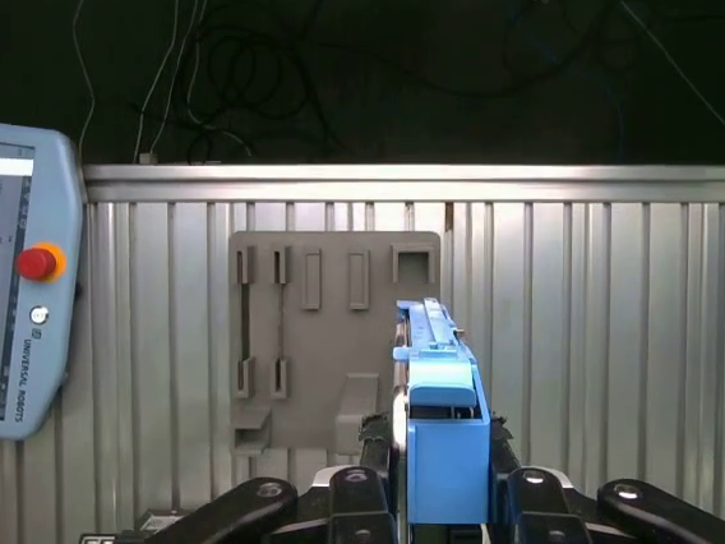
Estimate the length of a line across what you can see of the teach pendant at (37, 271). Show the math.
Actual span ~ 28.2 cm
Edge pixels: (37, 129), (37, 428)
Apparent span = 428 - 129 = 299 px
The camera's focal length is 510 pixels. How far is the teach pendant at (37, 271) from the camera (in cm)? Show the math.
Depth = focal length * actual span / apparent span = 510 * 28.2 / 299 = 48.1 cm
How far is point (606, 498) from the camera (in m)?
0.103
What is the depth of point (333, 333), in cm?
49.9
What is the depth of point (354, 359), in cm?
50.0
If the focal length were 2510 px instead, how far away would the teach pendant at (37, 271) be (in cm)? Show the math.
Depth = focal length * actual span / apparent span = 2510 * 28.2 / 299 = 236.7 cm
